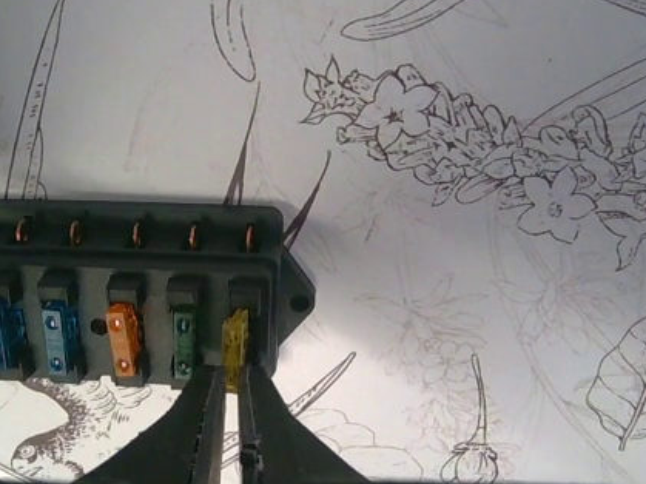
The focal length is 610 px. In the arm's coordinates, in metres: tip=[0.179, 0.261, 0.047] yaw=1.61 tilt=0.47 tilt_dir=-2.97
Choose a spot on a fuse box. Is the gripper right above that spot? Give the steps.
Fuse box: at (110, 279)
Where the gripper would land: (219, 354)
Error right in the image: about -0.027 m
Error up in the image: about 0.021 m
Image right, in the arm's axes = (cos(yaw), sin(yaw)) = (cos(1.61), sin(1.61)) = (-0.039, 0.999)
Image up, in the arm's axes = (-sin(yaw), cos(yaw)) = (-0.999, -0.039)
Move = error right * image right + error up * image up = -0.027 * (-0.039, 0.999) + 0.021 * (-0.999, -0.039) = (-0.020, -0.028) m
Goal = tip + move = (0.179, 0.261) + (-0.020, -0.028) = (0.159, 0.233) m
Length of the move = sqrt((-0.020)^2 + (-0.028)^2) = 0.034 m
Lined up (within 0.02 m)? 0.034 >= 0.02, so no
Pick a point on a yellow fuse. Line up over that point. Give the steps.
Yellow fuse: at (235, 349)
Where the gripper would land: (219, 354)
Error right in the image: about 0.005 m
Error up in the image: about 0.007 m
Image right, in the arm's axes = (cos(yaw), sin(yaw)) = (cos(1.61), sin(1.61)) = (-0.039, 0.999)
Image up, in the arm's axes = (-sin(yaw), cos(yaw)) = (-0.999, -0.039)
Move = error right * image right + error up * image up = 0.005 * (-0.039, 0.999) + 0.007 * (-0.999, -0.039) = (-0.007, 0.005) m
Goal = tip + move = (0.179, 0.261) + (-0.007, 0.005) = (0.172, 0.266) m
Length of the move = sqrt((-0.007)^2 + 0.005^2) = 0.009 m
Lined up to begin with (within 0.02 m)? 0.009 < 0.02, so yes
